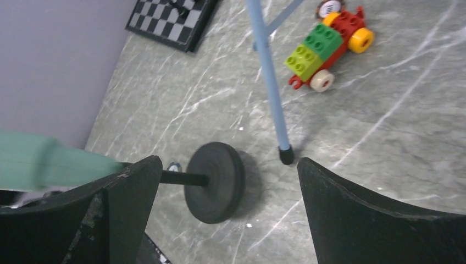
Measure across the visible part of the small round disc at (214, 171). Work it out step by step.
Actual size ~ 11.1 cm
Opposite edges: (214, 142), (214, 223)
Size in pixels = 223 - 142 = 81 px
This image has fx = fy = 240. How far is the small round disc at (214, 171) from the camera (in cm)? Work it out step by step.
Depth = focal length * actual size / size in pixels = 240 * 11.1 / 81 = 32.9 cm
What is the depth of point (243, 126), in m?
0.38
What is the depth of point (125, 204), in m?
0.10
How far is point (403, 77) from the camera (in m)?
0.26
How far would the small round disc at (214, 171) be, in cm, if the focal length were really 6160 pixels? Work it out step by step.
Depth = focal length * actual size / size in pixels = 6160 * 11.1 / 81 = 844.1 cm
